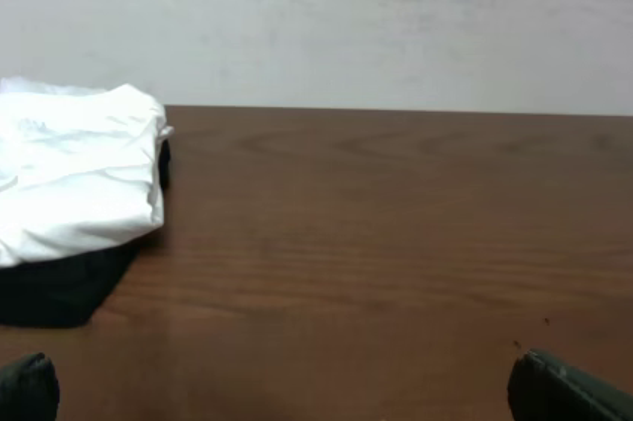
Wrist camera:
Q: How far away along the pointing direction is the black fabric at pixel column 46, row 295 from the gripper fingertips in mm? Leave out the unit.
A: 178
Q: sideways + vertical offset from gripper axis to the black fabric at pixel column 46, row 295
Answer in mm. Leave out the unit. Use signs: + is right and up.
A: -152, -113
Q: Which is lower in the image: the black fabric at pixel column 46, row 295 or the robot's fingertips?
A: the robot's fingertips
